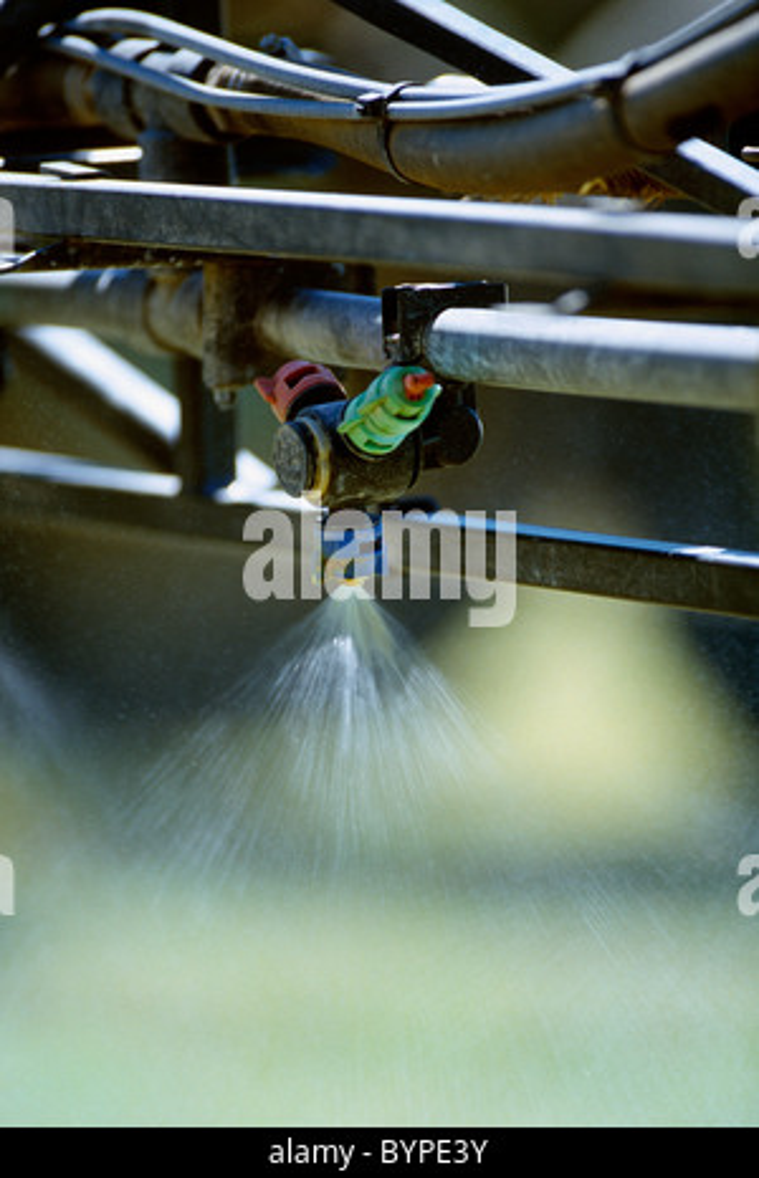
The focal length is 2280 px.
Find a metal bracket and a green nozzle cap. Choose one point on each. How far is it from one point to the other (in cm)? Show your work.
Metal bracket: pixel (426, 309), depth ≈ 67.2 cm
Green nozzle cap: pixel (390, 410), depth ≈ 68.9 cm
Gap across the image ≈ 3.0 cm
Depth gap = 68.9 − 67.2 = 1.7 cm
Total distance = √(gap across the image² + depth gap²) = √(3.0² + 1.7²) = 3.4 cm
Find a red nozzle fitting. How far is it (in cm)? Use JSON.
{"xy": [299, 388], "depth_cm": 75.3}
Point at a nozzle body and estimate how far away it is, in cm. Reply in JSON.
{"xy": [350, 433], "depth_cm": 70.4}
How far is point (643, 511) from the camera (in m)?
0.96
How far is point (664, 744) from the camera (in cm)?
95.3
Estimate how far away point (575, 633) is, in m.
0.98
